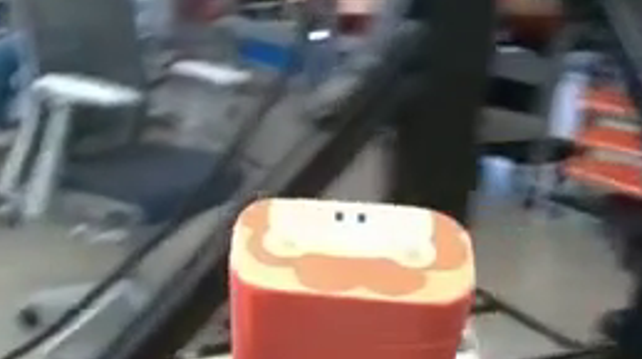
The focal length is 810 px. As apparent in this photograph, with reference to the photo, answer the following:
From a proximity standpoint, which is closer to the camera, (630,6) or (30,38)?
(630,6)

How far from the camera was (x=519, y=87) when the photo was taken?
379.3 centimetres

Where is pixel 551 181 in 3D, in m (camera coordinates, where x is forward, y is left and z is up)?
(3.795, -1.050, -0.023)

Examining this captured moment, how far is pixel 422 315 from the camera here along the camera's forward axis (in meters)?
0.082

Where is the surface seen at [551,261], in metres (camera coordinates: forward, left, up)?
(3.194, -0.896, -0.327)

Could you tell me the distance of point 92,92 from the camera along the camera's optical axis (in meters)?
1.931

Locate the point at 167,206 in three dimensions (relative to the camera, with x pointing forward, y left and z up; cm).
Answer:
(200.0, 38.6, -7.0)

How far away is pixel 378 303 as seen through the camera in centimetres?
8.1

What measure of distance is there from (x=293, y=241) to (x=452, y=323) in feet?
0.061

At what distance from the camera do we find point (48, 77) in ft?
6.383

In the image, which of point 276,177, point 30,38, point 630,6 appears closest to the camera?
point 276,177

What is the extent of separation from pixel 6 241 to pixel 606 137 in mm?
2548

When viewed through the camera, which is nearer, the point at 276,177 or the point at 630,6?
the point at 276,177

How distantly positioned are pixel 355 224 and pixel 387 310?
11mm

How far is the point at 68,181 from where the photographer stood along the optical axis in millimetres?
2011

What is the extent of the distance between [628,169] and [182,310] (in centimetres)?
355.6

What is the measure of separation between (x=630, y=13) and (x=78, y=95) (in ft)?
5.047

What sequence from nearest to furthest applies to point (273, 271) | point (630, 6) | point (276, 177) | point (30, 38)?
1. point (273, 271)
2. point (276, 177)
3. point (630, 6)
4. point (30, 38)

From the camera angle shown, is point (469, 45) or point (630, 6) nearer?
point (469, 45)

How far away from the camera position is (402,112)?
0.351m

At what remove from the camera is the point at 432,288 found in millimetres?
82

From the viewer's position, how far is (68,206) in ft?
6.545

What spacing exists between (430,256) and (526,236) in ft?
11.433
